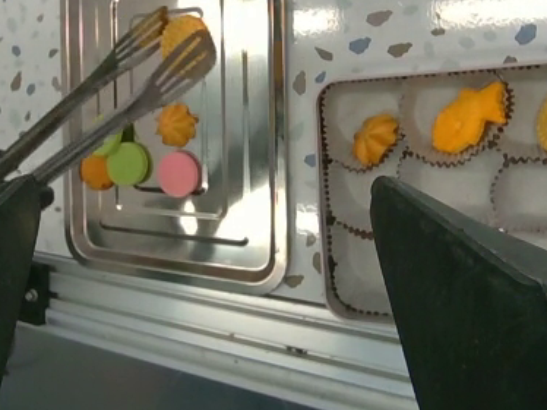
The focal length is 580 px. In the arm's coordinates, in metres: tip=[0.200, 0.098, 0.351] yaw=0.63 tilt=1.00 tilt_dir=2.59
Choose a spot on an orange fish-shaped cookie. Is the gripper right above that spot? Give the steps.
Orange fish-shaped cookie: pixel (458, 129)
Going straight down, the gripper lands at: (429, 149)
Gap right in the picture ≈ 0.021 m
Gap up in the picture ≈ 0.014 m
Picture right, in the arm's axes = (cos(yaw), sin(yaw)) = (cos(0.63), sin(0.63)) = (0.808, 0.589)
Picture up, in the arm's axes = (-sin(yaw), cos(yaw)) = (-0.589, 0.808)
Move = gap right × picture right + gap up × picture up = 0.021 × (0.808, 0.589) + 0.014 × (-0.589, 0.808) = (0.009, 0.024) m
Target = tip + move = (0.200, 0.098) + (0.009, 0.024) = (0.209, 0.122) m
Distance to move = √(0.009² + 0.024²) = 0.026 m
Lined up (within 0.02 m)? 0.026 ≥ 0.02, so no
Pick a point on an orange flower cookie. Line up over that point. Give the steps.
Orange flower cookie: pixel (375, 139)
Going straight down, the gripper lands at: (429, 149)
Gap right in the picture ≈ -0.037 m
Gap up in the picture ≈ 0.007 m
Picture right, in the arm's axes = (cos(yaw), sin(yaw)) = (cos(0.63), sin(0.63)) = (0.808, 0.589)
Picture up, in the arm's axes = (-sin(yaw), cos(yaw)) = (-0.589, 0.808)
Move = gap right × picture right + gap up × picture up = -0.037 × (0.808, 0.589) + 0.007 × (-0.589, 0.808) = (-0.034, -0.016) m
Target = tip + move = (0.200, 0.098) + (-0.034, -0.016) = (0.166, 0.082) m
Distance to move = √((-0.034)² + (-0.016)²) = 0.038 m
Lined up before the move (within 0.02 m)? 0.038 ≥ 0.02, so no
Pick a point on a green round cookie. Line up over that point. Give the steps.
Green round cookie: pixel (127, 166)
Going straight down, the gripper lands at: (429, 149)
Gap right in the picture ≈ -0.288 m
Gap up in the picture ≈ -0.021 m
Picture right, in the arm's axes = (cos(yaw), sin(yaw)) = (cos(0.63), sin(0.63)) = (0.808, 0.589)
Picture up, in the arm's axes = (-sin(yaw), cos(yaw)) = (-0.589, 0.808)
Move = gap right × picture right + gap up × picture up = -0.288 × (0.808, 0.589) + (-0.021) × (-0.589, 0.808) = (-0.220, -0.187) m
Target = tip + move = (0.200, 0.098) + (-0.220, -0.187) = (-0.020, -0.089) m
Distance to move = √((-0.220)² + (-0.187)²) = 0.289 m
Lined up before the move (within 0.02 m)? 0.289 ≥ 0.02, so no
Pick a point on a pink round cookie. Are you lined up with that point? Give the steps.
Pink round cookie: pixel (179, 169)
Going straight down, the gripper lands at: (429, 149)
Gap right in the picture ≈ -0.231 m
Gap up in the picture ≈ -0.023 m
Picture right, in the arm's axes = (cos(yaw), sin(yaw)) = (cos(0.63), sin(0.63)) = (0.808, 0.589)
Picture up, in the arm's axes = (-sin(yaw), cos(yaw)) = (-0.589, 0.808)
Move = gap right × picture right + gap up × picture up = -0.231 × (0.808, 0.589) + (-0.023) × (-0.589, 0.808) = (-0.173, -0.155) m
Target = tip + move = (0.200, 0.098) + (-0.173, -0.155) = (0.027, -0.057) m
Distance to move = √((-0.173)² + (-0.155)²) = 0.232 m
Lined up (within 0.02 m)? 0.232 ≥ 0.02, so no
